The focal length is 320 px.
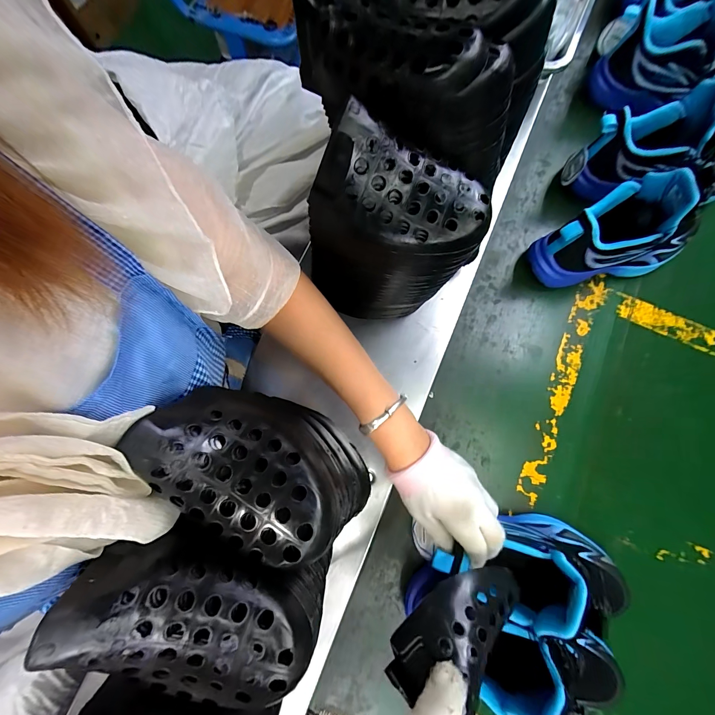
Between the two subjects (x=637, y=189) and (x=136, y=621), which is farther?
(x=637, y=189)

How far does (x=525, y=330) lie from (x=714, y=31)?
47.2 cm

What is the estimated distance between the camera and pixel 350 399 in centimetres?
31.2

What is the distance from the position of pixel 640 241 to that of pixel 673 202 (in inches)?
2.02

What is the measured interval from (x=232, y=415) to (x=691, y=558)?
59.0 cm

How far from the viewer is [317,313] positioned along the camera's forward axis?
30.1 cm

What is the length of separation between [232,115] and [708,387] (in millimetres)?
893

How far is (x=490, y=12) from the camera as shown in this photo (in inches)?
9.97

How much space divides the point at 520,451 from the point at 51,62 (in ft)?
1.704

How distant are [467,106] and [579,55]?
0.519 metres

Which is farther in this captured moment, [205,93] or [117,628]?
[205,93]

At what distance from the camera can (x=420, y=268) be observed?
293 millimetres

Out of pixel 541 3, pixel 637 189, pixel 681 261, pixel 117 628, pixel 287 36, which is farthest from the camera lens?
pixel 287 36

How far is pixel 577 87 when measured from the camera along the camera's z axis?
525 mm

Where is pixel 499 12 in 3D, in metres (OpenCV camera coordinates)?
(0.111, -0.271, 0.253)

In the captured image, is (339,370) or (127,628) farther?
(339,370)

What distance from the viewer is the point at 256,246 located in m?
0.262

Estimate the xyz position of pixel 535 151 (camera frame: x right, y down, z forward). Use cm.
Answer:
(27.9, -32.3, 50.3)

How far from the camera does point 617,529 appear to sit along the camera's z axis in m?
0.417

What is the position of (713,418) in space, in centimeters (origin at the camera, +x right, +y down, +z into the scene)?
(48.3, 8.3, 43.7)

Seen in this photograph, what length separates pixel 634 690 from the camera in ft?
1.283

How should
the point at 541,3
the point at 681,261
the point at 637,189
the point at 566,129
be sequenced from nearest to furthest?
the point at 541,3, the point at 637,189, the point at 681,261, the point at 566,129

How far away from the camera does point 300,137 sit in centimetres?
53.7
